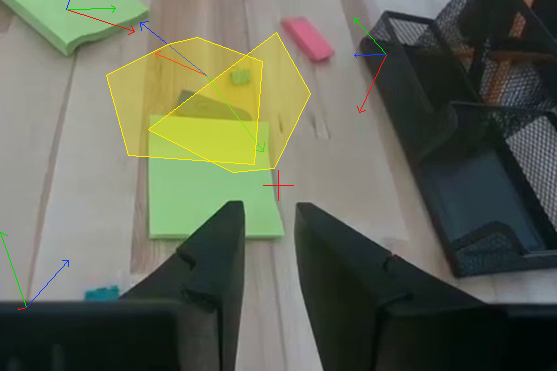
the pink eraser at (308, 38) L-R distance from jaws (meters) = right by 0.050
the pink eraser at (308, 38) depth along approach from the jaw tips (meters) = 0.253
